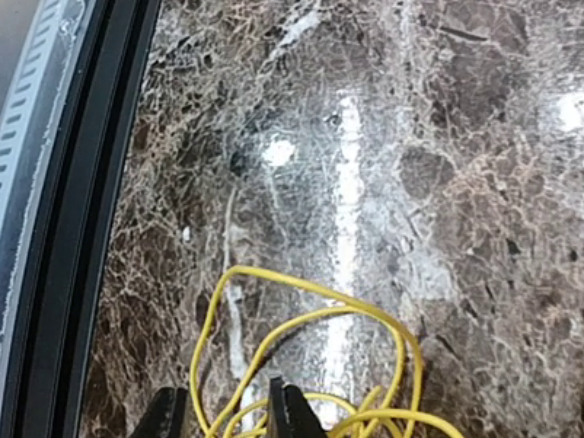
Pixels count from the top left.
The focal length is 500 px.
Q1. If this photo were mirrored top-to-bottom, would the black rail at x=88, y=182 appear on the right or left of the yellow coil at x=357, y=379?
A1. Left.

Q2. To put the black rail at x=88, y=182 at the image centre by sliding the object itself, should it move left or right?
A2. Right.

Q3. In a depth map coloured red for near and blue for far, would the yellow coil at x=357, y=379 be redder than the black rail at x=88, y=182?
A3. Yes.

